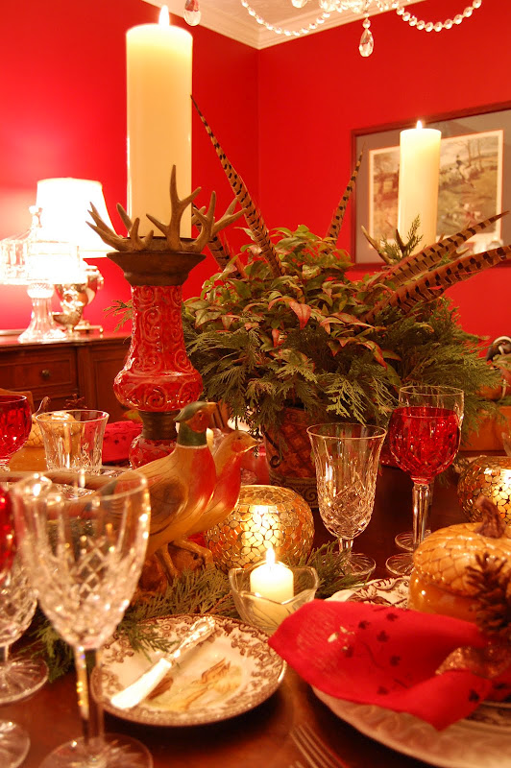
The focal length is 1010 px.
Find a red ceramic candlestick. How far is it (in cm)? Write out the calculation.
Position in the image: (159, 319)
Opposite edges: (151, 460), (174, 166)
Span in pixels = √((174 - 151)² + (460 - 166)²) = 295 px
Physical span ≈ 32.0 cm
Depth = focal length · physical span / span in pixels = 1010 · 32.0 / 295 = 109.6 cm
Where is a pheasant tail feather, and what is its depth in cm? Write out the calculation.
Position in the image: (246, 204)
Opposite edges: (192, 98), (280, 275)
Span in pixels = √((280 - 192)² + (275 - 98)²) = 198 px
Physical span ≈ 23.9 cm
Depth = focal length · physical span / span in pixels = 1010 · 23.9 / 198 = 121.9 cm
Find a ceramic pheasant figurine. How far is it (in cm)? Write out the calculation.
Position in the image: (192, 489)
Opposite edges: (163, 571), (215, 404)
Span in pixels = √((215 - 163)² + (571 - 404)²) = 175 px
Physical span ≈ 16.5 cm
Depth = focal length · physical span / span in pixels = 1010 · 16.5 / 175 = 95.2 cm
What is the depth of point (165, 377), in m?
1.088
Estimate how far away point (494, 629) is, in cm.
79.8
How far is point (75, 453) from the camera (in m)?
1.106
